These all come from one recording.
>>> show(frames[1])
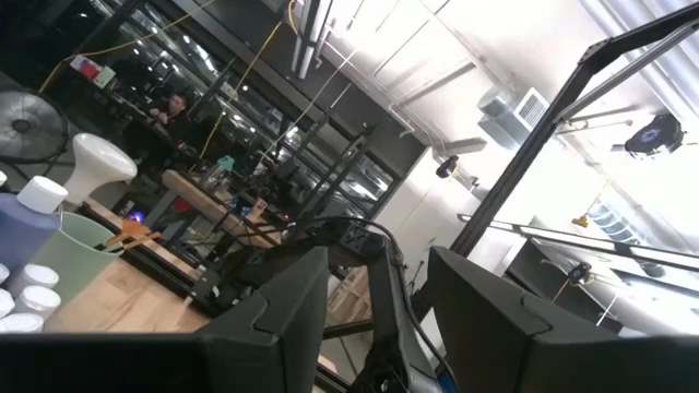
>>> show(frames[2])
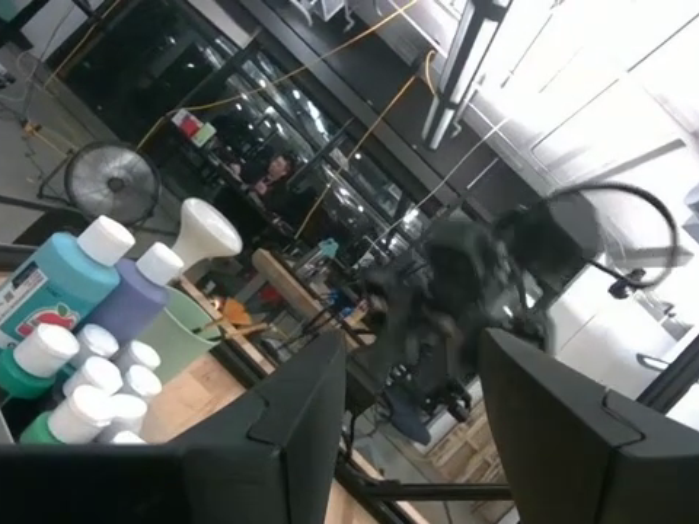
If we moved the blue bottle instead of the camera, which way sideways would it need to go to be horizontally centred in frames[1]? right
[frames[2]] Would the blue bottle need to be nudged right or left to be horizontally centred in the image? right
